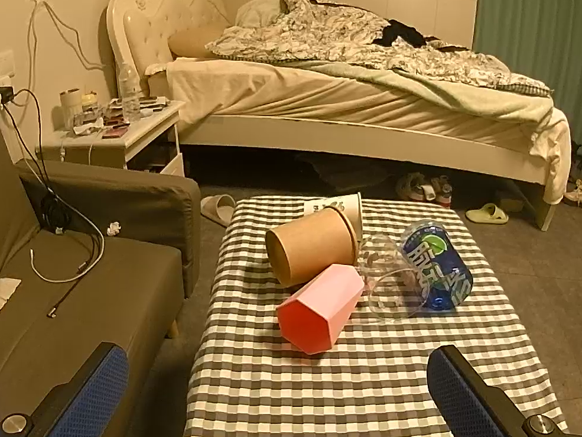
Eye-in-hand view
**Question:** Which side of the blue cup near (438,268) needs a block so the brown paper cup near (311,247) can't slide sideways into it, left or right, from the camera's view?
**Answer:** left

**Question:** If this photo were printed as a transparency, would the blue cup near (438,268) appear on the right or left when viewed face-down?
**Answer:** left

